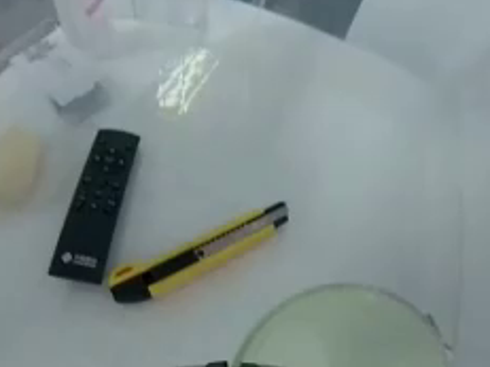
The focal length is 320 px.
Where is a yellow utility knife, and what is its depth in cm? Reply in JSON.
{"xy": [196, 251], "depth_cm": 25.5}
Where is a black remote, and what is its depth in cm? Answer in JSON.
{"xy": [94, 204], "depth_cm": 26.1}
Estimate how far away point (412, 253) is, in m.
0.301
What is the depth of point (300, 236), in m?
0.295
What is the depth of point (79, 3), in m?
0.303
